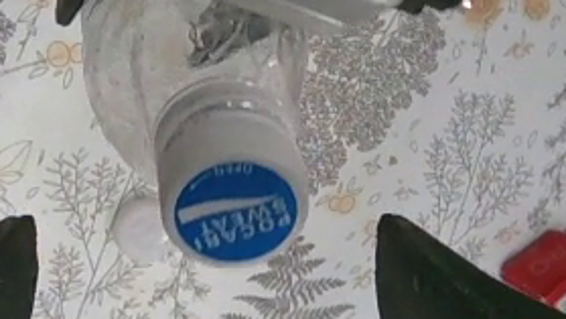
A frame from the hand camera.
* **estimated width of the pale whitish cap @ (232,167) (centimetres):** 2.9
* **point-to-point distance the red box @ (560,273)–the pale whitish cap @ (232,167) (centimetres):** 39.3
